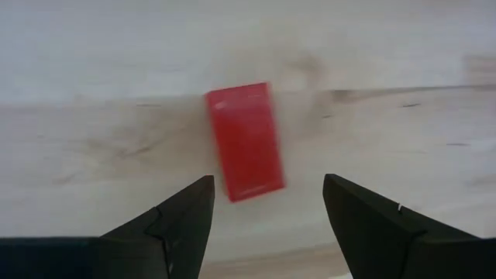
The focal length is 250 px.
Q: Could you estimate how far the red block at column 240, row 108 is from the fingertips of the gripper? Reply in plain English.
A: The red block at column 240, row 108 is 2.0 inches away.
